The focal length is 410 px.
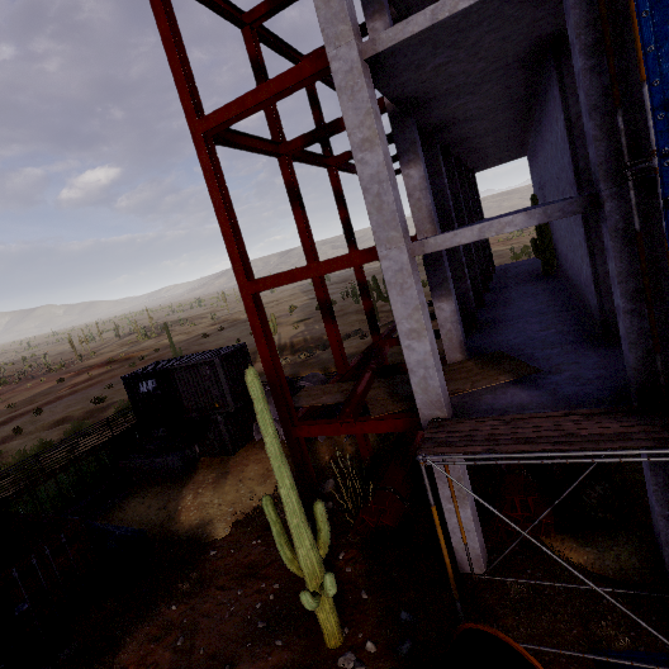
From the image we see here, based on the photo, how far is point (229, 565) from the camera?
12.5 meters

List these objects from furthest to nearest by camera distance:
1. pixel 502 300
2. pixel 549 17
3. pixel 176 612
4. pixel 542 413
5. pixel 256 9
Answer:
pixel 502 300
pixel 256 9
pixel 176 612
pixel 549 17
pixel 542 413

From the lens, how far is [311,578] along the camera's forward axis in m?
8.46

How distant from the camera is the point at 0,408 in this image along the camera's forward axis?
70.7 meters

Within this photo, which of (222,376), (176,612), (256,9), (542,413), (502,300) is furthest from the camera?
(502,300)

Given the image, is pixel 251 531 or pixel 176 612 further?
pixel 251 531

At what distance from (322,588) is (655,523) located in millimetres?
6692

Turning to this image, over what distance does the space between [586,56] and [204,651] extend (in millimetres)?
14090

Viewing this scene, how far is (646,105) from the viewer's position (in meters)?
4.99

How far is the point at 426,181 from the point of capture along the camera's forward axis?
38.1 ft

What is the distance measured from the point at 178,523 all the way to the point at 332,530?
6.43 meters

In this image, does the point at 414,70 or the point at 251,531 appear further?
the point at 251,531

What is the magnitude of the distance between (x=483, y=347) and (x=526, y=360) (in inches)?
86.8

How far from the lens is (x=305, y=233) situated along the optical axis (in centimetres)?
1354

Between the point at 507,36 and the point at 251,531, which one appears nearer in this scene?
the point at 507,36

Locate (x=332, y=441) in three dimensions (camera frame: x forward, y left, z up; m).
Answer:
(18.01, 0.09, -4.69)

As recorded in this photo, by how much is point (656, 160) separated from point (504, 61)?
694 centimetres

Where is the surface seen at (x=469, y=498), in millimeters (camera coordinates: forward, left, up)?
(9487, -3093, -3752)

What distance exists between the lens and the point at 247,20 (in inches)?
486

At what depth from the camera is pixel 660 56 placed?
477 centimetres

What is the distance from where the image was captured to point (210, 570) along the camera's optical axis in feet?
40.6

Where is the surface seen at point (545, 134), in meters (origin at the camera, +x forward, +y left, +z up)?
(15.05, -7.83, 7.44)

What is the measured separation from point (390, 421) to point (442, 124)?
1114 centimetres
